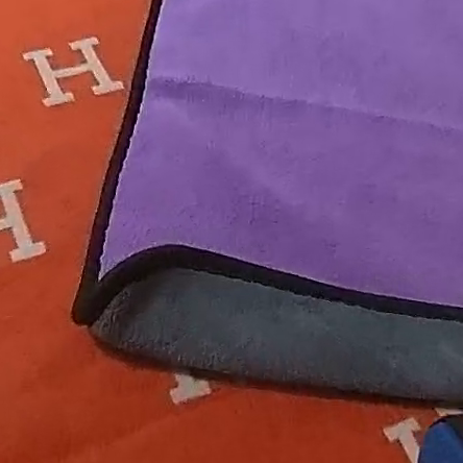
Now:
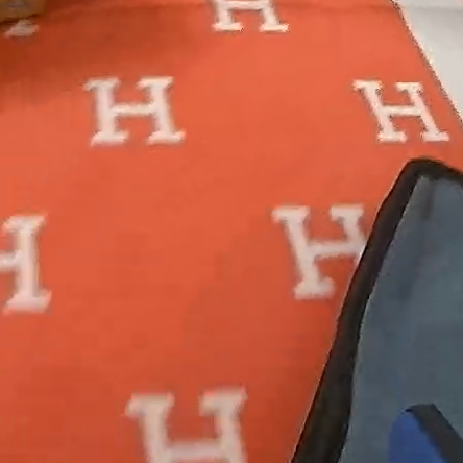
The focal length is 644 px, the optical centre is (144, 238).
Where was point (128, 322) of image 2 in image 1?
[17, 21]
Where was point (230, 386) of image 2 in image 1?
[88, 36]
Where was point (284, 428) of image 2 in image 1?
[128, 50]
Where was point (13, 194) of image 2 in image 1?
out of view
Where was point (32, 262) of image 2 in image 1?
out of view
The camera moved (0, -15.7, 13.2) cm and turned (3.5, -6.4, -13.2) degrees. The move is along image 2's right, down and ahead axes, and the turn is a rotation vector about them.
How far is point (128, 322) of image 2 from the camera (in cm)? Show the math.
Same point in image 1: (17, 21)
Lens distortion: too large to triangulate
Depth ~ 26.2 cm
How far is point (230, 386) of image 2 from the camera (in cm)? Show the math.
Same point in image 1: (88, 36)
Lens distortion: too large to triangulate
Depth ~ 24.8 cm
